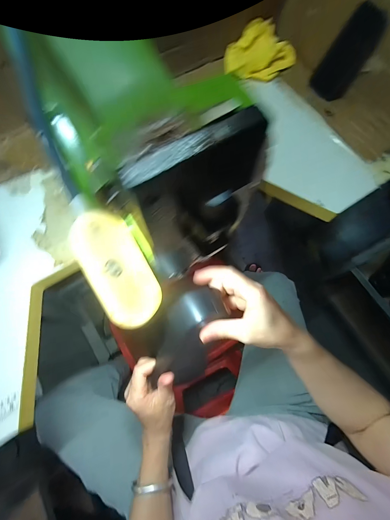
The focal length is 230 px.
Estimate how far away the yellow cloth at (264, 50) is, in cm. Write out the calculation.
Endpoints: (224, 55), (296, 55)
Actual span ≈ 19.5 cm
Span in the image = 296 - 224 = 72 px
Distance = focal length × actual span / span in the image = 230 × 19.5 / 72 = 62.3 cm
